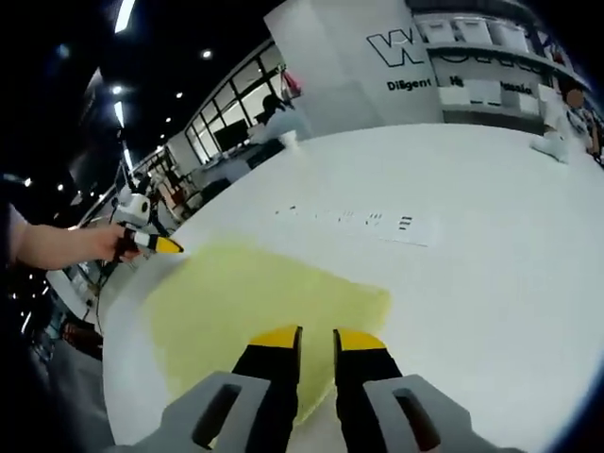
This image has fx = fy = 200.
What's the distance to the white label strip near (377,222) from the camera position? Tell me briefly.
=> Close to 9.5 inches.
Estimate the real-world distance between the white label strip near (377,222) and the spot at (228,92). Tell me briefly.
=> roughly 194.6 inches
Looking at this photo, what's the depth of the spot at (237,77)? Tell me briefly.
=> Maybe 118.0 inches.
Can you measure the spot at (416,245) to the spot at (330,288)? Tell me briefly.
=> Somewhere around 3.9 inches.
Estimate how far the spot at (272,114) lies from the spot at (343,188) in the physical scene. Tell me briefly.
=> ~74.6 inches
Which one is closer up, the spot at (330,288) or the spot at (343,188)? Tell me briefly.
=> Closer: the spot at (330,288)
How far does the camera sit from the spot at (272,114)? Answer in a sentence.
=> I'd say 69.2 inches.
